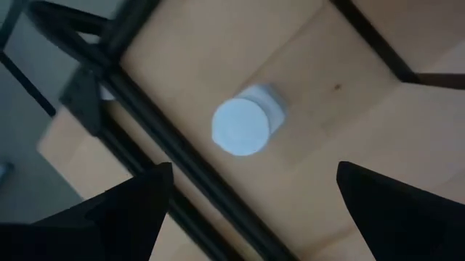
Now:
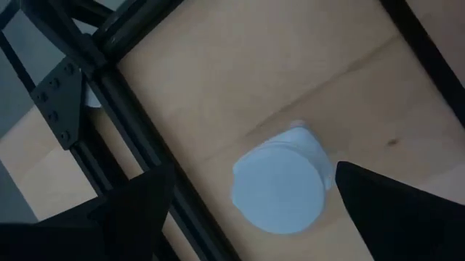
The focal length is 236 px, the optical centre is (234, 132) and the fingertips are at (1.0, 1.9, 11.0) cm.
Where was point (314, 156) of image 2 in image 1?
[264, 102]
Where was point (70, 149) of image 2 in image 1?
[98, 136]
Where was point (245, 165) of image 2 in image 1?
[217, 115]
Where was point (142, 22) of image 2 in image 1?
[132, 26]
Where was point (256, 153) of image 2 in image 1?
[225, 105]
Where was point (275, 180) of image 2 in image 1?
[238, 121]
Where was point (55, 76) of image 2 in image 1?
[75, 81]
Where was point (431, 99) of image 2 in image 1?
[360, 50]
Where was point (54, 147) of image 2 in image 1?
[84, 137]
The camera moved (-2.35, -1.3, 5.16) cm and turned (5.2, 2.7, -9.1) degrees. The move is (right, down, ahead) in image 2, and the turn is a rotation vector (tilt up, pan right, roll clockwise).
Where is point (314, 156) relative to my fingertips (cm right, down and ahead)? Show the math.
In image 1: (264, 102)
Lens distortion: small
Corrected for the turn = (264, 102) rotated by (-5.2, -2.7, 9.1) degrees = (255, 128)
Parallax in x = 255 - 314 = -59 px
Pixels from centre = 255 - 234 = 21 px
Depth = (focal length * move right - pixels from centre * move ahead) / parallax = (236 * (-2.35) - 21 * 5.16) / (-59) = (-554.6 - 108.36) / (-59) = -662.96 / (-59) = 11.2 cm
Right of the camera = (x - centre x) * depth / focal length = (314 - 234) * 11.2 / 236 = 3.8 cm
Down from the camera = (y - centre y) * depth / focal length = (156 - 132) * 11.2 / 236 = 1.1 cm
From the fingertips = (right, down, depth) - fingertips = (3.8, 1.1, 11.2) - (1.0, 1.9, 11.0) = (2.8, -0.8, 0.2) cm
If I closed now, would that point be between the fingertips? maybe
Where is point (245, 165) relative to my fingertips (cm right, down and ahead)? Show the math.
In image 1: (217, 115)
Lens distortion: small
Corrected for the turn = (217, 115) rotated by (-5.2, -2.7, 9.1) degrees = (207, 133)
Parallax in x = 207 - 245 = -38 px
Pixels from centre = 207 - 234 = -27 px
Depth = (focal length * move right - pixels from centre * move ahead) / parallax = (236 * (-2.35) - (-27) * 5.16) / (-38) = (-554.6 - (-139.32)) / (-38) = -415.28 / (-38) = 10.9 cm
Right of the camera = (x - centre x) * depth / focal length = (245 - 234) * 10.9 / 236 = 0.5 cm
Down from the camera = (y - centre y) * depth / focal length = (165 - 132) * 10.9 / 236 = 1.5 cm
From the fingertips = (right, down, depth) - fingertips = (0.5, 1.5, 10.9) - (1.0, 1.9, 11.0) = (-0.5, -0.4, -0.1) cm
If I closed now, would that point be between the fingertips? yes
